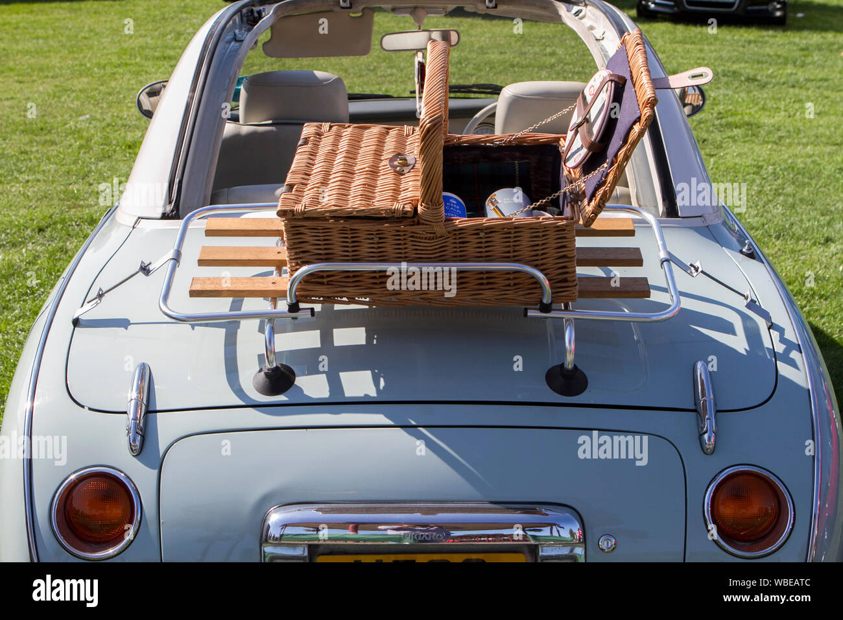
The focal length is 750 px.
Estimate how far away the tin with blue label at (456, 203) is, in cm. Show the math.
Edges: (452, 193), (452, 218)
True size ≈ 6.8 cm
Apparent size = 218 - 193 = 25 px
Distance = focal length * true size / apparent size = 750 * 6.8 / 25 = 204.0 cm
